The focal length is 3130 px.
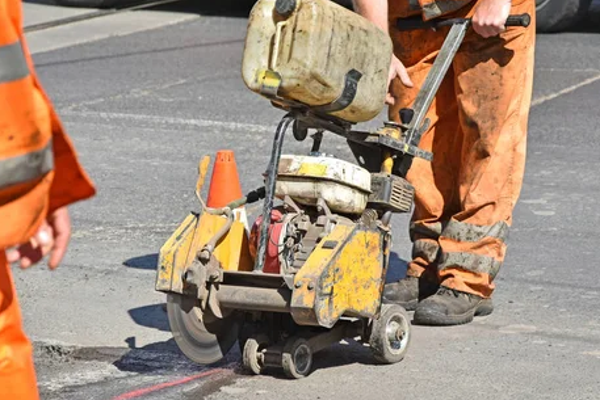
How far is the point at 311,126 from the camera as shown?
9.59m

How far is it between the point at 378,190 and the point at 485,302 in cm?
145

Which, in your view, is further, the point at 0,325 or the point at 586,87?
the point at 586,87

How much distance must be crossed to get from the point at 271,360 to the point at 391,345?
0.54 meters

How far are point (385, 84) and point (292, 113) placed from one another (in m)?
0.45

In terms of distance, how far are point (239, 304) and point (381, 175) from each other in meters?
0.82

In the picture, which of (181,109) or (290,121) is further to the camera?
(181,109)

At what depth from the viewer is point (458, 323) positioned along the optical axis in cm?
1101

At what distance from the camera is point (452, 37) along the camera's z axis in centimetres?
1077

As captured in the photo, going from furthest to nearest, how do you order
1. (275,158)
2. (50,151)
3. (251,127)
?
(251,127)
(275,158)
(50,151)

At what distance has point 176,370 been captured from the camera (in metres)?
10.1

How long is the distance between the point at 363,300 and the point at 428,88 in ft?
4.32

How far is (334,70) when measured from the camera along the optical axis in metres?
9.27

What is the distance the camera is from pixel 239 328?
9932 mm

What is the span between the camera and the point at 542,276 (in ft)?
39.9

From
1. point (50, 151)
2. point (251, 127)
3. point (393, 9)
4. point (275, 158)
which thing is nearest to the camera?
point (50, 151)

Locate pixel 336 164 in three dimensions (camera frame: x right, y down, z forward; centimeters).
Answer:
(11, -11, 962)

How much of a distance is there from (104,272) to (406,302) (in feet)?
4.69

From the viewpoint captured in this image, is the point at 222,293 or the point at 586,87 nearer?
the point at 222,293

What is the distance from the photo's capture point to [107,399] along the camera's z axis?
952 cm

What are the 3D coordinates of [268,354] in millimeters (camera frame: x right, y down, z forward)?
(-97, 479, 9689)

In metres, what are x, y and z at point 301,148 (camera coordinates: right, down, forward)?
(0.01, -0.27, 16.53)

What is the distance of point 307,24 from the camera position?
29.9 feet
